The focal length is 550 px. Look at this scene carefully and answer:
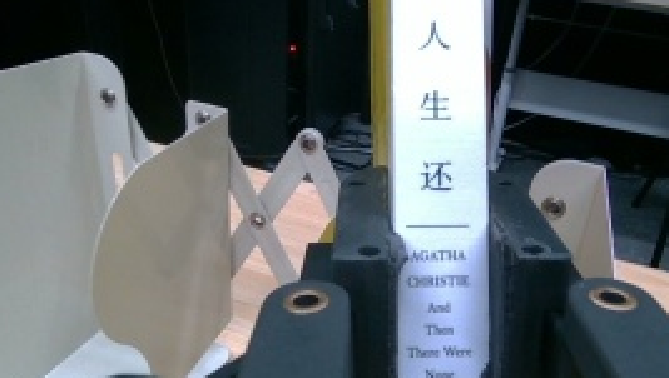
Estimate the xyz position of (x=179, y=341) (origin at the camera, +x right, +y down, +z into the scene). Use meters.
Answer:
(-0.084, 0.083, 0.308)

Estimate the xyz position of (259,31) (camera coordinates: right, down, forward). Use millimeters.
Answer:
(-201, -431, 1493)

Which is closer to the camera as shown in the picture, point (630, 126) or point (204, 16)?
point (204, 16)

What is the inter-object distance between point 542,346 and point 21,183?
0.893ft

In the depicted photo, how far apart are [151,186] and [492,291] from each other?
197 mm

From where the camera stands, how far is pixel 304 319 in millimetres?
67

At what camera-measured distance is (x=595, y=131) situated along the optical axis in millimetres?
1961

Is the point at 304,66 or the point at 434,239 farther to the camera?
the point at 304,66

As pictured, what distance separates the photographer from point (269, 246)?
304 mm

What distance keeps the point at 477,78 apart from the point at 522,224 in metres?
0.02

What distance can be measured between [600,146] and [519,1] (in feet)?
2.19

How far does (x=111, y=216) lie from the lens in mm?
234

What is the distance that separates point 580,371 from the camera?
6.5 cm

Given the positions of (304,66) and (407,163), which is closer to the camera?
(407,163)

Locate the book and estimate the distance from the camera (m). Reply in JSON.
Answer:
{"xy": [427, 123], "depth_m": 0.080}

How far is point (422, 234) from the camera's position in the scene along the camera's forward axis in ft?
0.27

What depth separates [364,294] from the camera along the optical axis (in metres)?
0.08

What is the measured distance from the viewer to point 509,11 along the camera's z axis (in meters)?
1.74
